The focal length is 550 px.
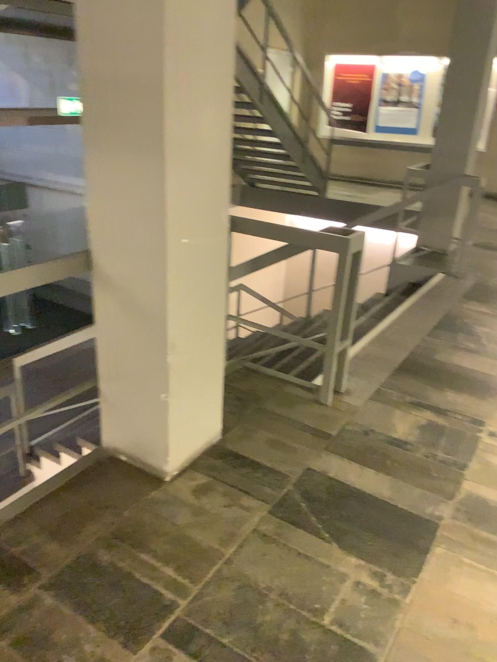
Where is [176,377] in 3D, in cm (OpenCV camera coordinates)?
(-29, 21, 220)

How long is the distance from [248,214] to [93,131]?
3.56 ft

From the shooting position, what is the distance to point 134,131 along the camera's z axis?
1.74 meters

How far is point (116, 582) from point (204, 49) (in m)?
1.77

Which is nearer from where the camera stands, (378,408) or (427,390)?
(378,408)

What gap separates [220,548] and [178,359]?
2.35ft

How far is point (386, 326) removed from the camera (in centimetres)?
395

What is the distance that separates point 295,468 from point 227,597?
0.73m

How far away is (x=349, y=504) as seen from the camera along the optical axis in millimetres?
2180

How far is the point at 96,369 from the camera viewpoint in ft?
7.11

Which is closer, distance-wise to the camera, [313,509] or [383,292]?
[313,509]

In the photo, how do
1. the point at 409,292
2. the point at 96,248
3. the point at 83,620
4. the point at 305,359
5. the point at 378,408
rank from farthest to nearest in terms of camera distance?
the point at 409,292 > the point at 305,359 > the point at 378,408 > the point at 96,248 > the point at 83,620

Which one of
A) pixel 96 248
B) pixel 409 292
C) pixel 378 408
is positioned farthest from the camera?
pixel 409 292

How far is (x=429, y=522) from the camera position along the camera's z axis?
2.11m

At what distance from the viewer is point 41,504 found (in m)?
2.09

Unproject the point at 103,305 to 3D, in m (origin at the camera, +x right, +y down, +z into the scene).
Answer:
(-0.53, -0.07, 2.03)

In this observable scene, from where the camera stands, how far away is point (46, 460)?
4.68 meters

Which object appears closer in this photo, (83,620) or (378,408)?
(83,620)

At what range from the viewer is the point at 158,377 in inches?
81.4

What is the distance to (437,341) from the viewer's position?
3.71 metres

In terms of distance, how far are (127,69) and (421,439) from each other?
80.2 inches

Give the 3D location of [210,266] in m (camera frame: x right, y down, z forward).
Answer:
(-0.15, -0.23, 2.20)

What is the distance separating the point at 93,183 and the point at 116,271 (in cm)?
31
